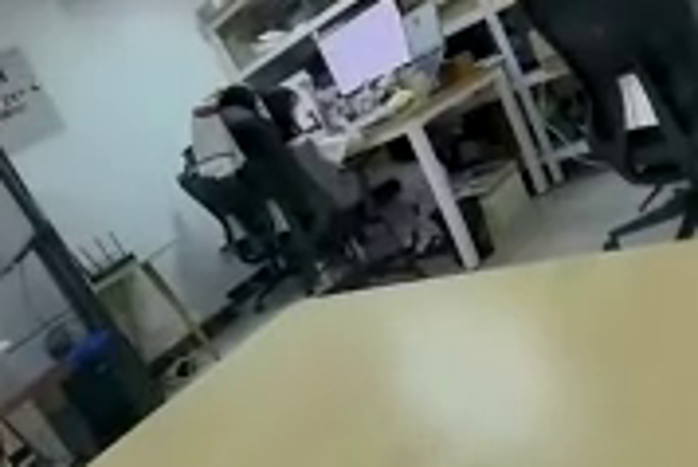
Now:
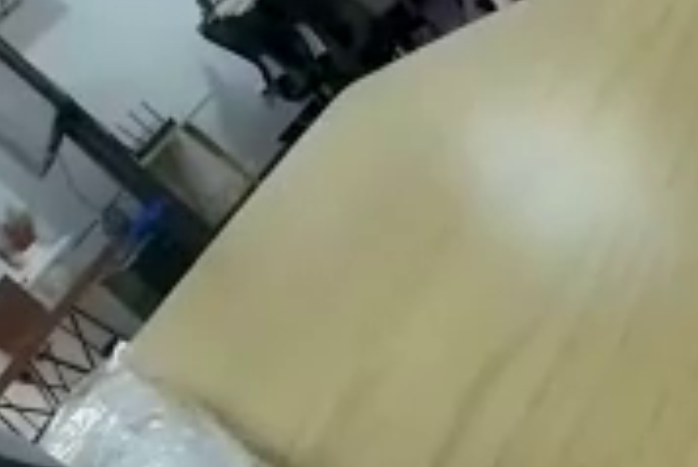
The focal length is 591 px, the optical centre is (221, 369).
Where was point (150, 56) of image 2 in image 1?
[128, 192]
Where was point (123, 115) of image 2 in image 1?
[89, 239]
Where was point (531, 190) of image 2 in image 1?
[411, 461]
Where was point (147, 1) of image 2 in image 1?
[138, 141]
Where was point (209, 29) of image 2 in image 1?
[187, 181]
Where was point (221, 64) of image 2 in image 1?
[190, 215]
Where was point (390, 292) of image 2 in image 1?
out of view
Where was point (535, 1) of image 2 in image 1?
[461, 281]
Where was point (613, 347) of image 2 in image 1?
out of view
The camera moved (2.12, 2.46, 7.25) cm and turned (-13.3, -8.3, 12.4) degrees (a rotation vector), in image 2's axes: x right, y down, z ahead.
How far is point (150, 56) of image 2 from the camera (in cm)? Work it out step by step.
Same point in image 1: (128, 192)
Lens distortion: too large to triangulate
Depth ≈ 313.0 cm
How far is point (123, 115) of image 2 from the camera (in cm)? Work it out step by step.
Same point in image 1: (89, 239)
Lens distortion: too large to triangulate
Depth ≈ 309.9 cm
